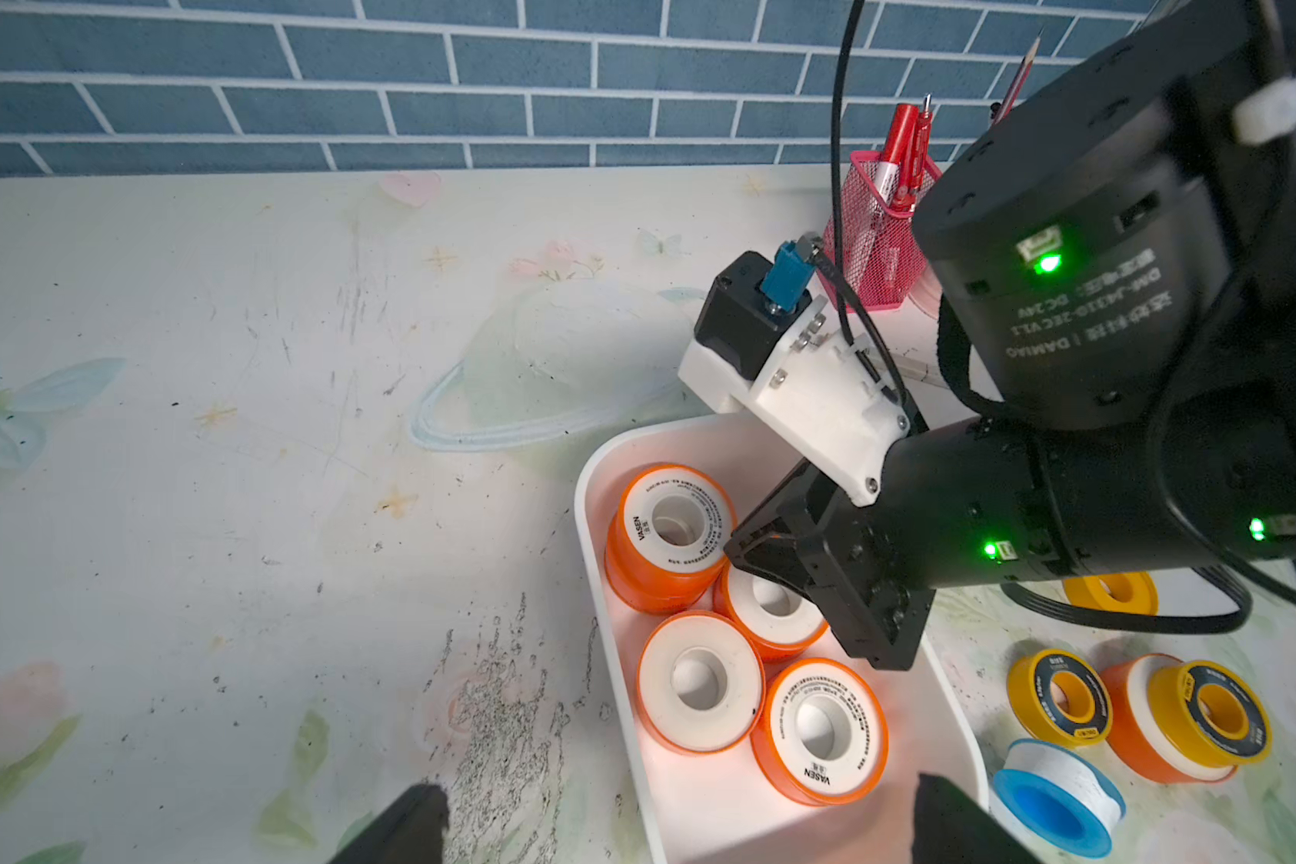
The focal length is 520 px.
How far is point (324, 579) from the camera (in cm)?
30.8
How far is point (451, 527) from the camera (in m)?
0.333
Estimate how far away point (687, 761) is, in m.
0.289
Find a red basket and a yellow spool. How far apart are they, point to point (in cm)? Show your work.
Red basket: at (884, 261), depth ≈ 45.7 cm
Yellow spool: at (1058, 694), depth ≈ 33.3 cm
Gap across the image ≈ 31.9 cm
Depth gap = 45.7 − 33.3 = 12.4 cm
Straight-line distance = √(gap across the image² + depth gap²) = √(31.9² + 12.4²) = 34.2 cm
